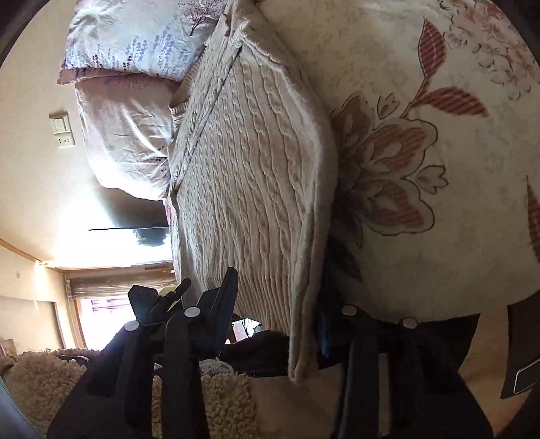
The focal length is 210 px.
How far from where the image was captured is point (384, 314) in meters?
0.082

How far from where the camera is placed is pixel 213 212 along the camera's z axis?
9.99 inches

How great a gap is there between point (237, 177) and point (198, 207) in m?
0.153

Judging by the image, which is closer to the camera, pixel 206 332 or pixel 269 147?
pixel 206 332

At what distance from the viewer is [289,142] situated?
0.405ft

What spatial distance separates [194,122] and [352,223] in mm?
351

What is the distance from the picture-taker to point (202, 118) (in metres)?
0.297

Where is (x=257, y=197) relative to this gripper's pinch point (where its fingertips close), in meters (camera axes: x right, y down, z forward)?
(-0.011, -0.054, 0.034)

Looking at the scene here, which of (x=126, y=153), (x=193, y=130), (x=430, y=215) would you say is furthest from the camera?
(x=126, y=153)

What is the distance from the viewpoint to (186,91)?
38.1 centimetres

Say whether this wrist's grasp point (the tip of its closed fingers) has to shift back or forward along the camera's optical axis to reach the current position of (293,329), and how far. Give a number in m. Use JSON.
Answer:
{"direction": "back", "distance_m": 0.039}

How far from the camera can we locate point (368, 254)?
9.1 centimetres

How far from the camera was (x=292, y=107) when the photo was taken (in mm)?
116

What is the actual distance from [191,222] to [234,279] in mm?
295

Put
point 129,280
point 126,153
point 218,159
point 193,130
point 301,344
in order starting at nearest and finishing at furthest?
1. point 301,344
2. point 218,159
3. point 193,130
4. point 126,153
5. point 129,280

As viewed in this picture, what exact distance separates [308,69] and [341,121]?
0.049 meters

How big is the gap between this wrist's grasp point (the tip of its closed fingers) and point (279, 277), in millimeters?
15

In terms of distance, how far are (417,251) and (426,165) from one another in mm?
35

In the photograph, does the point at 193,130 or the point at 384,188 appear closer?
the point at 384,188

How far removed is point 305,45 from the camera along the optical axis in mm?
105

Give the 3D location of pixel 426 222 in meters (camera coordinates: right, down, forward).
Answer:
(0.063, 0.001, 0.066)

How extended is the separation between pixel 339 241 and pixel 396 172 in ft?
0.158

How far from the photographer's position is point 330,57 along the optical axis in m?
0.092

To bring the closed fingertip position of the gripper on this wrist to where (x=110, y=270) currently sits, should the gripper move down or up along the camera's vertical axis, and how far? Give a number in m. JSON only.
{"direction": "down", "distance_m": 0.773}

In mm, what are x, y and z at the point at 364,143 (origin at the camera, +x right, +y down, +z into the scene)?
(45, -36, 88)

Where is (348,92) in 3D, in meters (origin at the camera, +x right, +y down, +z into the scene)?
(0.042, -0.067, 0.089)
